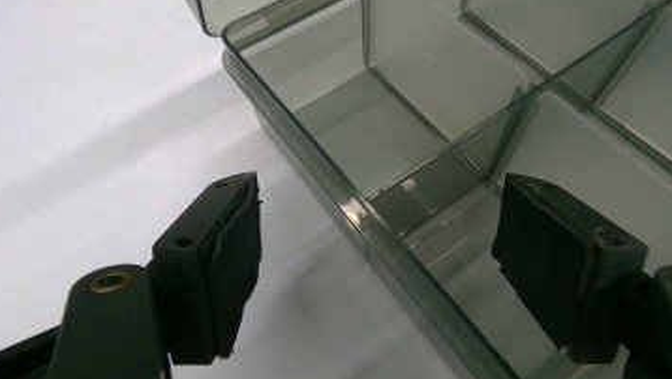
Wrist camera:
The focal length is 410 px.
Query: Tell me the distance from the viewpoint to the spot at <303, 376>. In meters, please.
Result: 0.105 meters
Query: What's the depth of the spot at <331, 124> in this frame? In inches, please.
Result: 5.6 inches
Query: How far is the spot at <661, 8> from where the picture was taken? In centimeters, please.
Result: 10.1 centimeters
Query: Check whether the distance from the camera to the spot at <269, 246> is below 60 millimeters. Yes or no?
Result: no
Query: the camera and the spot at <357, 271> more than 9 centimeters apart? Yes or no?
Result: yes
